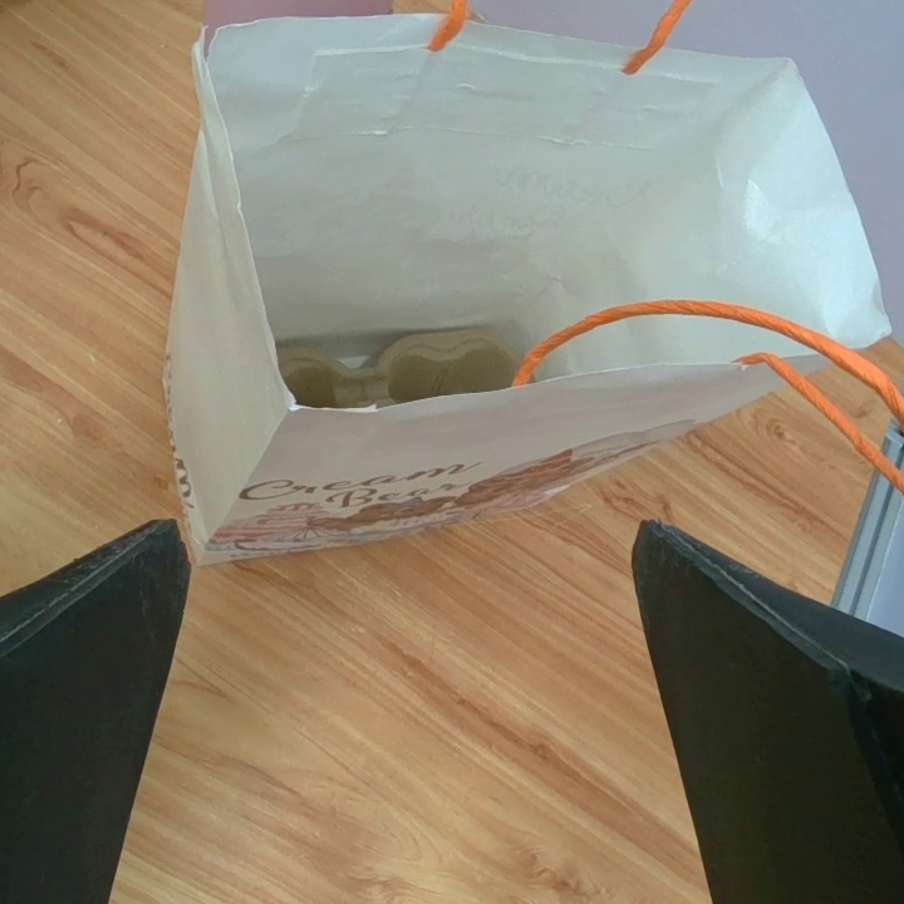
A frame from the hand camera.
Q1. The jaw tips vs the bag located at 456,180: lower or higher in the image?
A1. The jaw tips are lower in the image.

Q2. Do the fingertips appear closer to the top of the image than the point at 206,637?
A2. Yes.

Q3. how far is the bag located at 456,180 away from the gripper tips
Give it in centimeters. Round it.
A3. 22 cm, roughly.

